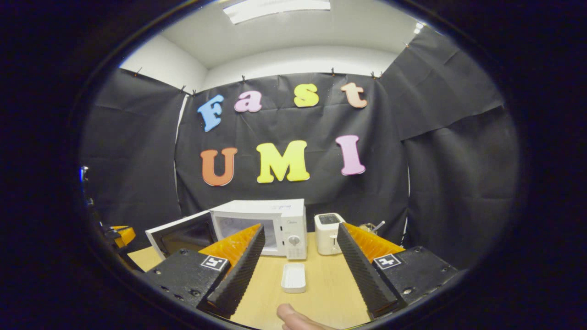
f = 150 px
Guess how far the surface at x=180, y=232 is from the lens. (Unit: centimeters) 33.5
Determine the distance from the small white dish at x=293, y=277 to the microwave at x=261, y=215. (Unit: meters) 0.296
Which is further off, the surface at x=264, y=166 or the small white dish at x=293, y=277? surface at x=264, y=166
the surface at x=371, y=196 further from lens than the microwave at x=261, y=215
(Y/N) Y.
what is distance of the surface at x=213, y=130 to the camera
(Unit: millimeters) 1056
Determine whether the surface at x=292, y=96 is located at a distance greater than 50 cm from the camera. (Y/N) Y.
